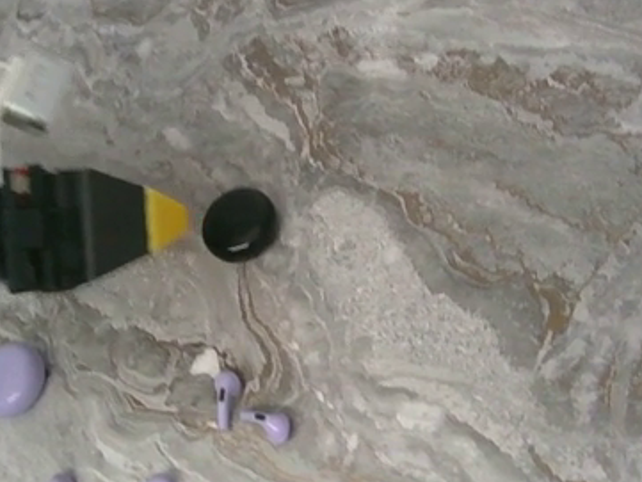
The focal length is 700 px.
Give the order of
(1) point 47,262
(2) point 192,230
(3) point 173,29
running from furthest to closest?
(3) point 173,29 → (2) point 192,230 → (1) point 47,262

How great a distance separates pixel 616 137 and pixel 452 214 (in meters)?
0.095

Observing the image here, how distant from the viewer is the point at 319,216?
42.6 cm

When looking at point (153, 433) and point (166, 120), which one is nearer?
point (153, 433)

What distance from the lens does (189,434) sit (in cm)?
39.6

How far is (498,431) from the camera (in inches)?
13.06

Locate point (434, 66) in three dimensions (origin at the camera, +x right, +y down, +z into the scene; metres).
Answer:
(0.072, -0.110, 0.441)

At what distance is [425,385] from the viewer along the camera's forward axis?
355 mm

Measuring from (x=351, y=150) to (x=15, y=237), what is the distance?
8.11 inches

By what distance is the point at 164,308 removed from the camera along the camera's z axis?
0.443 metres

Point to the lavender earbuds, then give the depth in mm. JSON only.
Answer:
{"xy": [228, 393], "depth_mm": 387}

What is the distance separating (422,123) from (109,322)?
0.786 ft

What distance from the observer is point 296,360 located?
0.391 m

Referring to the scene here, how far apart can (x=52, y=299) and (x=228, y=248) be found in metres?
0.153

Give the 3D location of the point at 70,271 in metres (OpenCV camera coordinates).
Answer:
(-0.126, 0.015, 0.346)

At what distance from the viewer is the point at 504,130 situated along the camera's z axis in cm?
40.2

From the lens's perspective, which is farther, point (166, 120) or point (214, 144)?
point (166, 120)

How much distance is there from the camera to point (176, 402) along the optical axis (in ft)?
1.342
